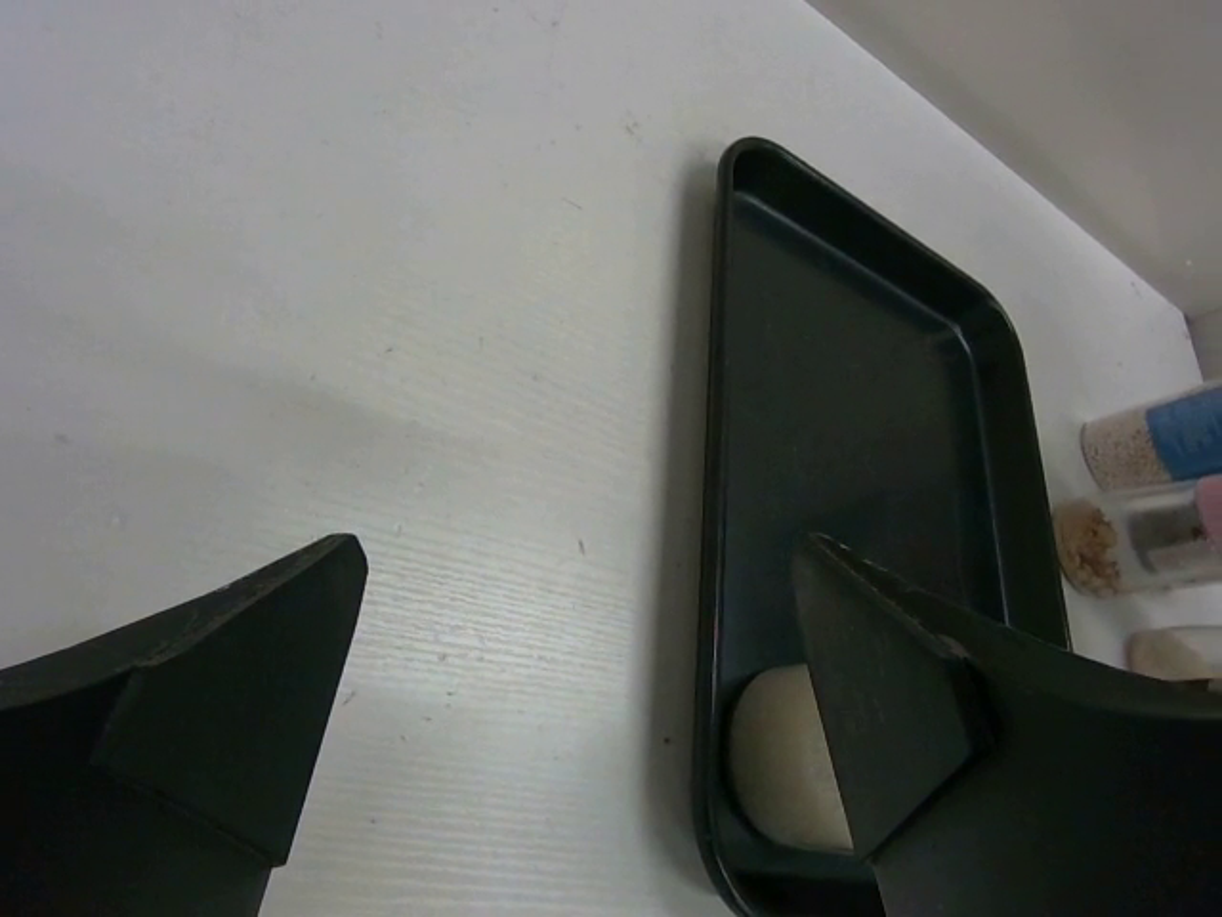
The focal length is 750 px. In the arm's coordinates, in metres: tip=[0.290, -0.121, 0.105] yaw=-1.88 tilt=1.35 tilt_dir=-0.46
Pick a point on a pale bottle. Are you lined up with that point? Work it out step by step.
Pale bottle: at (783, 755)
Spot straight below the gripper: (405, 634)
Gap right in the image ≈ 0.126 m
Gap up in the image ≈ -0.031 m
Image right, in the arm's axes = (cos(yaw), sin(yaw)) = (cos(-1.88), sin(-1.88)) = (-0.304, -0.953)
Image up, in the arm's axes = (-sin(yaw), cos(yaw)) = (0.953, -0.304)
Move = gap right * image right + gap up * image up = 0.126 * (-0.304, -0.953) + (-0.031) * (0.953, -0.304) = (-0.068, -0.111) m
Goal = tip + move = (0.290, -0.121) + (-0.068, -0.111) = (0.222, -0.232) m
Distance to move = sqrt((-0.068)^2 + (-0.111)^2) = 0.130 m
Lined up (within 0.02 m)? 0.130 >= 0.02, so no
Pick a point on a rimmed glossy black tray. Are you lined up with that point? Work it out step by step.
Rimmed glossy black tray: at (860, 383)
Spot straight below the gripper: (405, 634)
Gap right in the image ≈ 0.226 m
Gap up in the image ≈ 0.155 m
Image right, in the arm's axes = (cos(yaw), sin(yaw)) = (cos(-1.88), sin(-1.88)) = (-0.304, -0.953)
Image up, in the arm's axes = (-sin(yaw), cos(yaw)) = (0.953, -0.304)
Move = gap right * image right + gap up * image up = 0.226 * (-0.304, -0.953) + 0.155 * (0.953, -0.304) = (0.079, -0.262) m
Goal = tip + move = (0.290, -0.121) + (0.079, -0.262) = (0.369, -0.383) m
Distance to move = sqrt(0.079^2 + (-0.262)^2) = 0.274 m
Lined up (within 0.02 m)? 0.274 >= 0.02, so no
